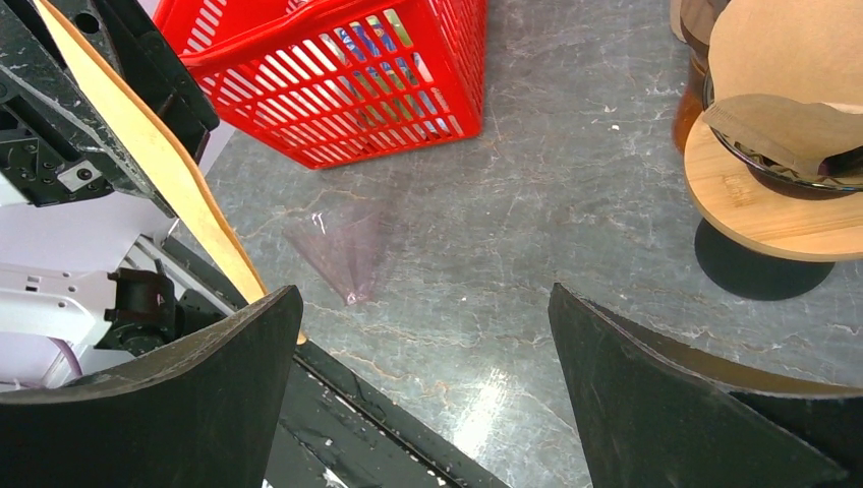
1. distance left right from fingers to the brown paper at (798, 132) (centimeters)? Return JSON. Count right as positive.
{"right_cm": 15.3}
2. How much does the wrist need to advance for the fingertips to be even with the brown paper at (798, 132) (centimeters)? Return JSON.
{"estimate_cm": 6.6}
